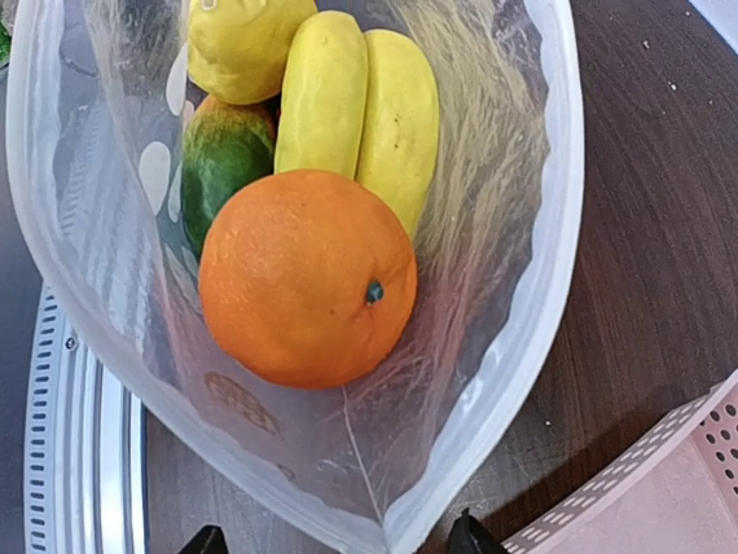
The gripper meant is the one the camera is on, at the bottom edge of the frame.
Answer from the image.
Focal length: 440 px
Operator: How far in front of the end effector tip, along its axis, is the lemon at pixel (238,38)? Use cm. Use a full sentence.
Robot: Along where the gripper points, the separation between its tips and the lemon at pixel (238,38) is 12.5 cm.
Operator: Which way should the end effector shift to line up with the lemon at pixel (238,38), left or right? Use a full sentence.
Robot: Relative to the end effector, the lemon at pixel (238,38) falls on the left.
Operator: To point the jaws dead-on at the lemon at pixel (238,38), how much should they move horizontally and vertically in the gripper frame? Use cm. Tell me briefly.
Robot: Move 4.0 cm to the left and 12.7 cm up.
